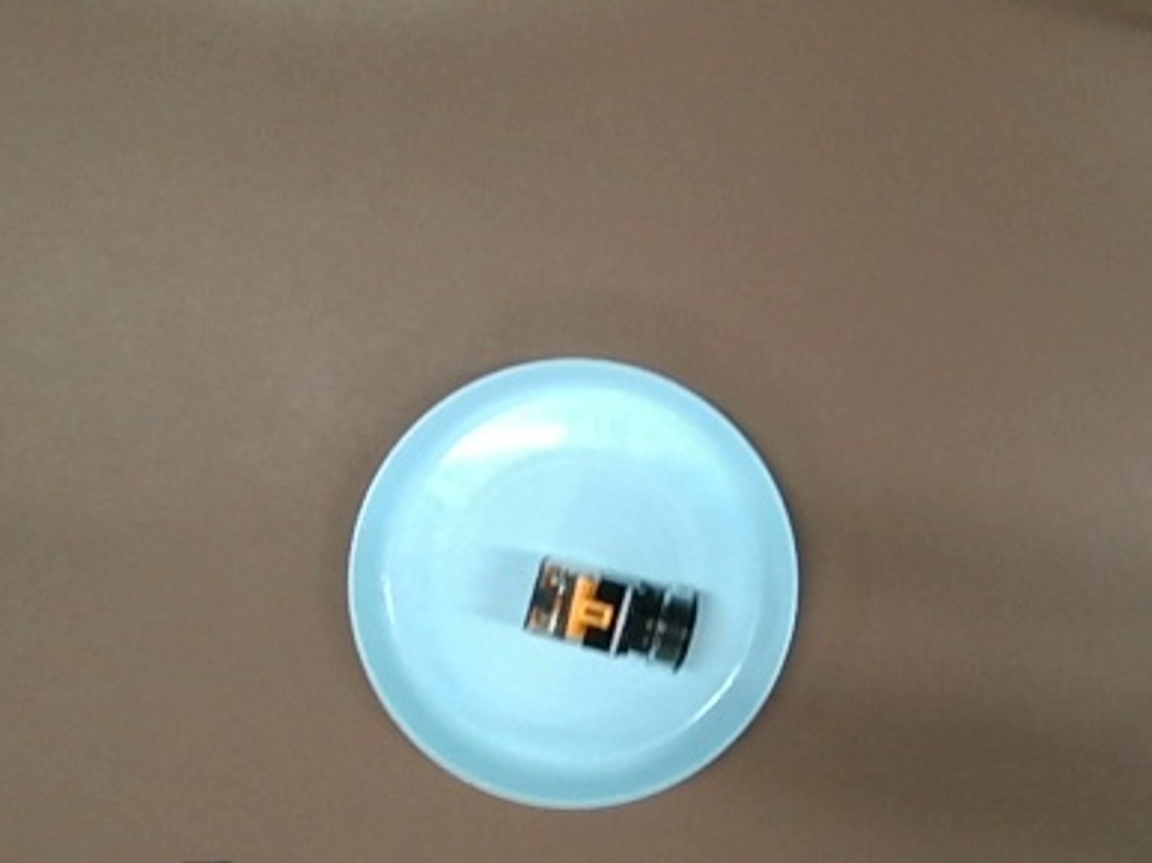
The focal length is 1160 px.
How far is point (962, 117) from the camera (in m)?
0.487
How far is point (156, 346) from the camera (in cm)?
49.1
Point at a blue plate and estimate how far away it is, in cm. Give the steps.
Position in the image: (596, 468)
Edge pixels: (349, 584), (796, 584)
Size in the image = 796 - 349 = 447 px
Physical size ≈ 18.6 cm
Distance = focal length · physical size / size in the image = 1160 · 18.6 / 447 = 48.3 cm
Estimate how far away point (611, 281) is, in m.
0.490
